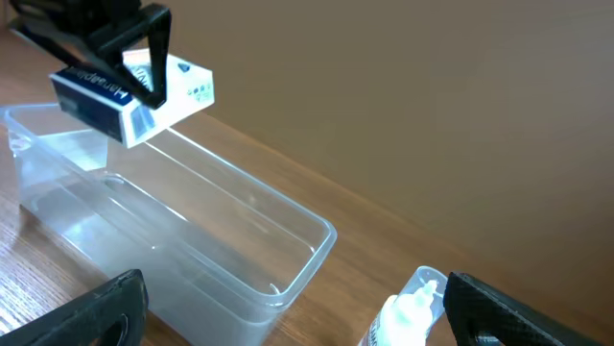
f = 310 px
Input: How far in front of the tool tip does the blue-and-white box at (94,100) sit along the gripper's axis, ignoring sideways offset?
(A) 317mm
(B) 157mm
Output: B
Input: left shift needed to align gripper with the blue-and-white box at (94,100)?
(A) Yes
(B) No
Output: A
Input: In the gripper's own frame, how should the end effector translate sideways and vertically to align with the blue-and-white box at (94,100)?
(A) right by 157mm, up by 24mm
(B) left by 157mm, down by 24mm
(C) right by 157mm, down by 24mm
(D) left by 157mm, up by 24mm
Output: D
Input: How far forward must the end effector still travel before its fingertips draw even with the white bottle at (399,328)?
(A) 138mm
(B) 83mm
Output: B
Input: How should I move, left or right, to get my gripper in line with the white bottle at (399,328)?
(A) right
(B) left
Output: A
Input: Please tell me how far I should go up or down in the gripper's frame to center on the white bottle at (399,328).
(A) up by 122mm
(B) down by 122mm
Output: B
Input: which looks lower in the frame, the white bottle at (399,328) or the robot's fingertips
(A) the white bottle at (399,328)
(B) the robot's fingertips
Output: A
